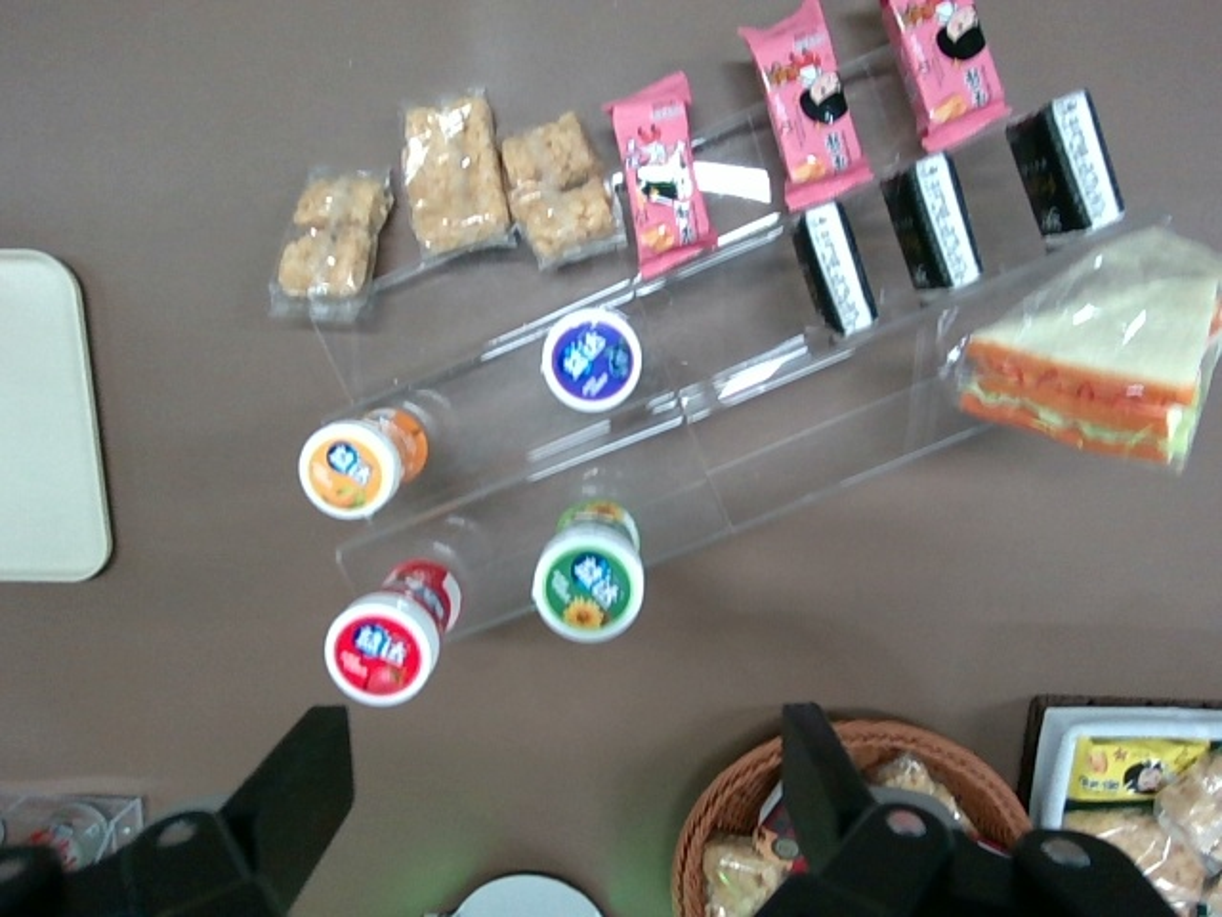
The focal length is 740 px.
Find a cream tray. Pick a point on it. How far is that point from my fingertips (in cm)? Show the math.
Where the fingertips would meet: at (573, 712), depth ≈ 15.5 cm
Cream tray: at (39, 423), depth ≈ 59.3 cm
Ahead = object depth − fingertip depth = 59.3 − 15.5 = 43.8 cm
Right of the fingertips ≈ -46.3 cm
Down from the fingertips ≈ -8.3 cm
Total distance = √(ahead² + right² + down²) = √(43.8² + (-46.3)² + (-8.3)²) = 64.3 cm
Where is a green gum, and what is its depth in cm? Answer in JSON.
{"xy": [589, 579], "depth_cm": 36.3}
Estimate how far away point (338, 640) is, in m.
0.372
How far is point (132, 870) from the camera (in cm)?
9.0
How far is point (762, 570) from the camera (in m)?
0.604
